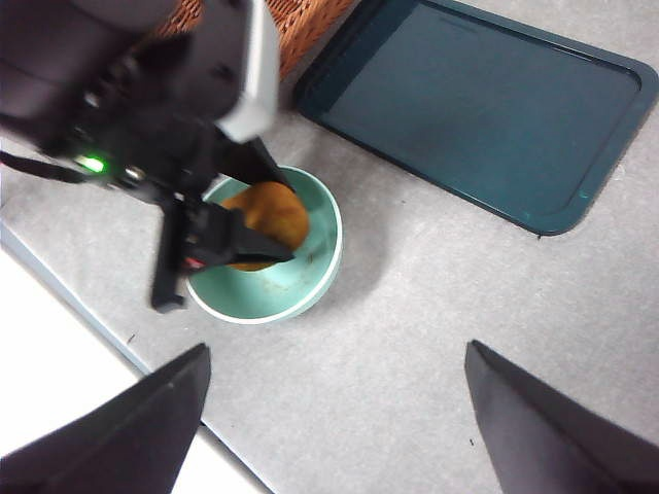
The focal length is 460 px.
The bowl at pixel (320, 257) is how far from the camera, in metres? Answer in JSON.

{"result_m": 0.359}

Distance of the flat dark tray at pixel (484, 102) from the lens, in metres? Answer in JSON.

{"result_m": 0.385}

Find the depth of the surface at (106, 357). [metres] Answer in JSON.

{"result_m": 0.378}

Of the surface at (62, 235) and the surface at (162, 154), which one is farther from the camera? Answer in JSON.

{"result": "surface at (62, 235)"}

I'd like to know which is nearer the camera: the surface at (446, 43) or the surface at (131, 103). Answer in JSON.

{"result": "surface at (131, 103)"}

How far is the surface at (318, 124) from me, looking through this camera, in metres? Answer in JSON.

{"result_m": 0.417}

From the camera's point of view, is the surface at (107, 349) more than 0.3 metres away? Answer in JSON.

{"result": true}

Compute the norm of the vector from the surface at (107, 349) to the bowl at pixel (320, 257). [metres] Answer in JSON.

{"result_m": 0.191}

